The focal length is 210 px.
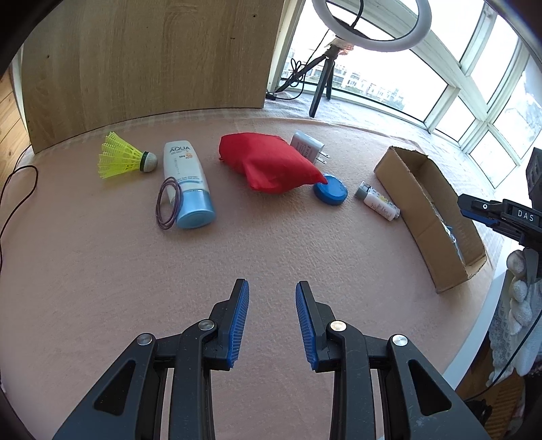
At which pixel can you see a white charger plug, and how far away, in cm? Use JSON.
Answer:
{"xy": [308, 147], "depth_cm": 29.1}

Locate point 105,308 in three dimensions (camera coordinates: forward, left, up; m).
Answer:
(0.143, 0.161, -0.074)

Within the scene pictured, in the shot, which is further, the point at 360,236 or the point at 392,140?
the point at 392,140

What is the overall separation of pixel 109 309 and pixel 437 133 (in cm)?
145.3

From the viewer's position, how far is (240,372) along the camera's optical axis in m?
0.15

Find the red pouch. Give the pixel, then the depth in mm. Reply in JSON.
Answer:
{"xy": [267, 162], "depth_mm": 214}

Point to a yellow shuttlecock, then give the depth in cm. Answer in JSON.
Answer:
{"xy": [124, 160], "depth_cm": 20.2}

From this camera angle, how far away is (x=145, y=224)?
0.20 metres

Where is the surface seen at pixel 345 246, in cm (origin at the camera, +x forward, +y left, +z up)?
(24.4, -8.9, -1.9)

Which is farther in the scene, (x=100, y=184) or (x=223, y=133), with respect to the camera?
(x=223, y=133)

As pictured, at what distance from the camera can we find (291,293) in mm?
199

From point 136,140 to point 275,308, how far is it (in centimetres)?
32.5

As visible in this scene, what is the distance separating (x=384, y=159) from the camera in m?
0.31

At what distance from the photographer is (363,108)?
0.58 m

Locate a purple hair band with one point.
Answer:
(167, 204)

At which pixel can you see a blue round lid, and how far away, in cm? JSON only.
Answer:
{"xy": [330, 189], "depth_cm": 27.1}

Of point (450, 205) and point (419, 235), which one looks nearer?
point (419, 235)

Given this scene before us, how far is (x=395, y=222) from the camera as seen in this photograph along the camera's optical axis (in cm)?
29.2

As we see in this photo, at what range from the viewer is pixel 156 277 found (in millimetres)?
175

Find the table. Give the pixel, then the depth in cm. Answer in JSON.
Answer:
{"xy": [101, 288], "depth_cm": 15.0}

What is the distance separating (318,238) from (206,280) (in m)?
0.13

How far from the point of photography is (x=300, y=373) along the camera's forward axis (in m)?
0.16

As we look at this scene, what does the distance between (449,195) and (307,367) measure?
433mm
